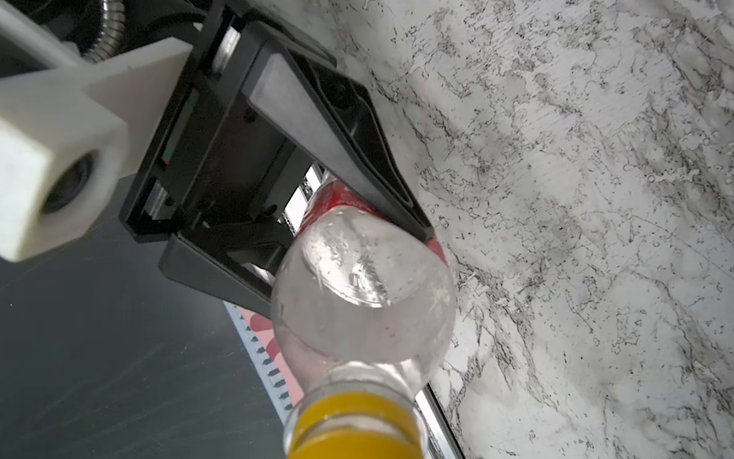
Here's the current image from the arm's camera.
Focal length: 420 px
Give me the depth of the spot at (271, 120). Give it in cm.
Approx. 14.4 cm.
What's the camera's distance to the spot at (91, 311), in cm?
Approx. 39.2 cm.
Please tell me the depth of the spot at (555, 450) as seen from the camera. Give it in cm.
Approx. 32.3 cm.
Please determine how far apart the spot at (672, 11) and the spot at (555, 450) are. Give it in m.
Approx. 0.331 m.
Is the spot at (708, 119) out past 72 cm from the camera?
No.
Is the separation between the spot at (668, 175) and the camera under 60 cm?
Yes.
